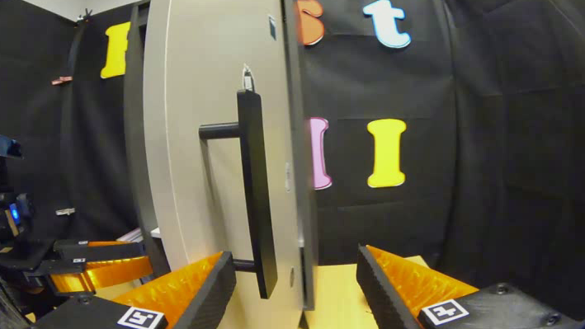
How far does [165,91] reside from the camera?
0.13 meters

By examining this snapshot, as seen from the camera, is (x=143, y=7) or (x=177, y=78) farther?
(x=143, y=7)

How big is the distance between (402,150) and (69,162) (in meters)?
1.45

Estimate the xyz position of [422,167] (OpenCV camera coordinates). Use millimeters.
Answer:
(508, 27, 952)

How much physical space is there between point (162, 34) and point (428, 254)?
48.63 inches

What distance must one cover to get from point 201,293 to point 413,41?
3.648 feet

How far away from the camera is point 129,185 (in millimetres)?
963

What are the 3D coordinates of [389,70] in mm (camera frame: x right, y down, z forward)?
(370, -394, 899)

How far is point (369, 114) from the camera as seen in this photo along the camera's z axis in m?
0.93

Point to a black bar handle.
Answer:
(253, 193)

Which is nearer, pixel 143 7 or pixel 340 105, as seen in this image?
pixel 143 7

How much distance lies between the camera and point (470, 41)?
0.76m

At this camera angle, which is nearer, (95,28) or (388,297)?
(388,297)

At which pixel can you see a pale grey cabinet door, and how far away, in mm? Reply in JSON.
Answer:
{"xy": [194, 102], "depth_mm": 159}

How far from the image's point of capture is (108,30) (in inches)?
34.25

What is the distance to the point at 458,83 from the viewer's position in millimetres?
870

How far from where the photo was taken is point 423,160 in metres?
0.95

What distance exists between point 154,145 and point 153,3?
105 millimetres

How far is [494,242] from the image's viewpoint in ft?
2.43
